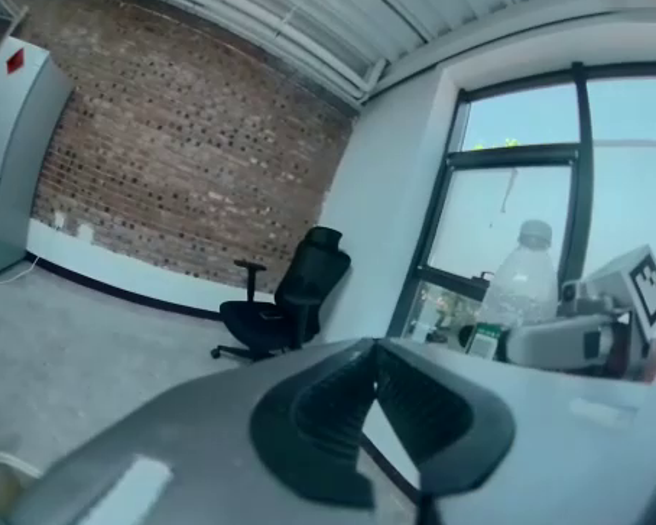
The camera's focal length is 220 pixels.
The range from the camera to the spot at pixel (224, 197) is 1.78 m.
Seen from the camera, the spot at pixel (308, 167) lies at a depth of 2.01 m.
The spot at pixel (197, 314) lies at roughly 1.88 m from the camera.
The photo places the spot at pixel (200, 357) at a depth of 1.39 m.
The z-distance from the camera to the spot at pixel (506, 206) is 0.92 m.
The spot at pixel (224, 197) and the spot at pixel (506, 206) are 2.07 m apart.
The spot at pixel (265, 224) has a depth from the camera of 1.99 m.
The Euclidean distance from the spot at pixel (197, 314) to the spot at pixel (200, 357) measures 0.60 m.
